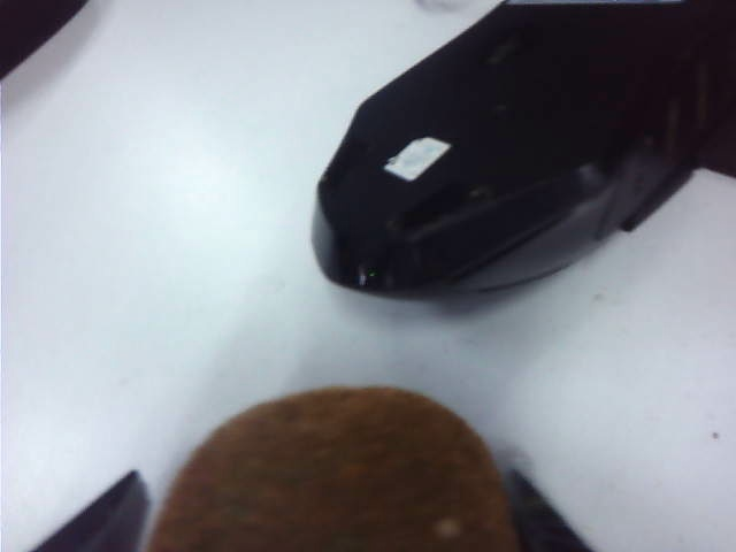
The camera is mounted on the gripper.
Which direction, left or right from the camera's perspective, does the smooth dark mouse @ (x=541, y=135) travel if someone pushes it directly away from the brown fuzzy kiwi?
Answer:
right
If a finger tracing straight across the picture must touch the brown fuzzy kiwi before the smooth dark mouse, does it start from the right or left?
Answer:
left
